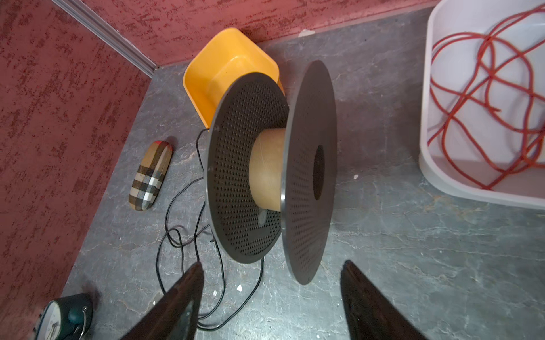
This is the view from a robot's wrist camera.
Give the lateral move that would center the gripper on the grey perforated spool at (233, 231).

1.1 inches to the left

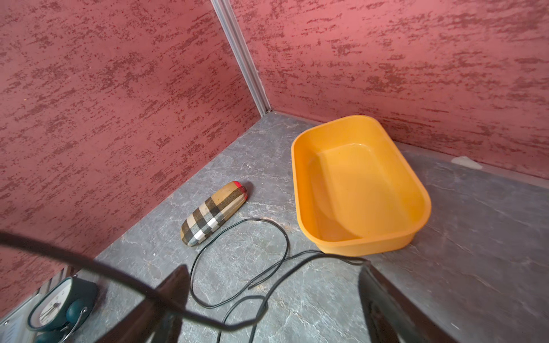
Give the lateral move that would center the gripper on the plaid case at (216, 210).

4.3 inches to the left

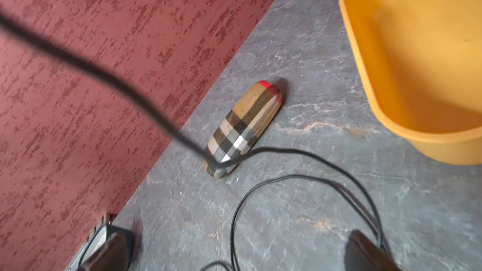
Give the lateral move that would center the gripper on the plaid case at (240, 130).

0.6 inches to the right

